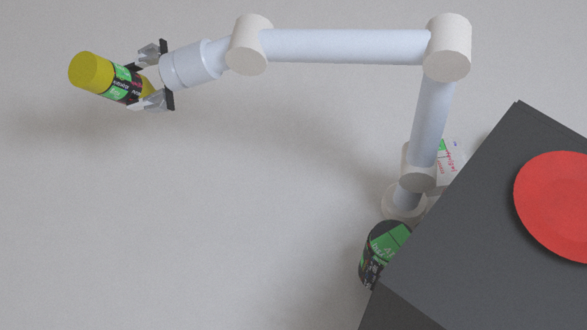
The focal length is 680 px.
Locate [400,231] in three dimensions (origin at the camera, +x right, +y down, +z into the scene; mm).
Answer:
(186, 114, 1171)

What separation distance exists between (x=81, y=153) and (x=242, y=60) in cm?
50.3

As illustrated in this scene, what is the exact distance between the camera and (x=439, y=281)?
871 millimetres

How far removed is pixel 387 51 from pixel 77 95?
2.556ft

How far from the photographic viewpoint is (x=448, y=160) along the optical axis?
4.534ft

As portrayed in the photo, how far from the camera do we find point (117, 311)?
3.973 ft

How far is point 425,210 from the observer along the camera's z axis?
132.4 cm

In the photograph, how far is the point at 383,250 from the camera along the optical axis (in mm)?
1148

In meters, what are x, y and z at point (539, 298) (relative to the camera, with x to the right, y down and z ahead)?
(0.315, 0.170, 0.866)

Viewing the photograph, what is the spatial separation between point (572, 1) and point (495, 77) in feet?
1.177

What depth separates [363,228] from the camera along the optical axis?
4.363 feet

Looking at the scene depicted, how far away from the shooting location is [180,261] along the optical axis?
1.270 metres

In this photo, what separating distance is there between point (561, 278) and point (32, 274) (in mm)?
905

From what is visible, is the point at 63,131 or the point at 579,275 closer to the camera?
the point at 579,275

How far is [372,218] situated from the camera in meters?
1.344

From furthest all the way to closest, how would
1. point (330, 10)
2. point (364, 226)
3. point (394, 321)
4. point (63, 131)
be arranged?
point (330, 10) → point (63, 131) → point (364, 226) → point (394, 321)

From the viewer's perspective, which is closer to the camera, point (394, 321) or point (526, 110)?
point (394, 321)

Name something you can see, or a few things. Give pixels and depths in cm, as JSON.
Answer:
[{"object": "bottle", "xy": [107, 78], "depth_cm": 108.8}, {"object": "plate", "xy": [564, 204], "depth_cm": 94.1}]
